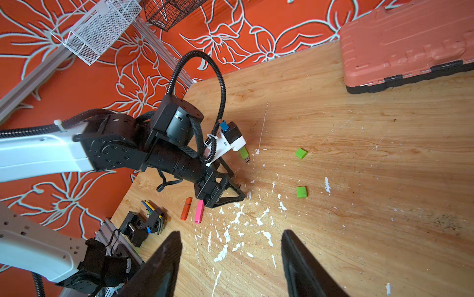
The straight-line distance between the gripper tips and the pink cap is 351 mm.
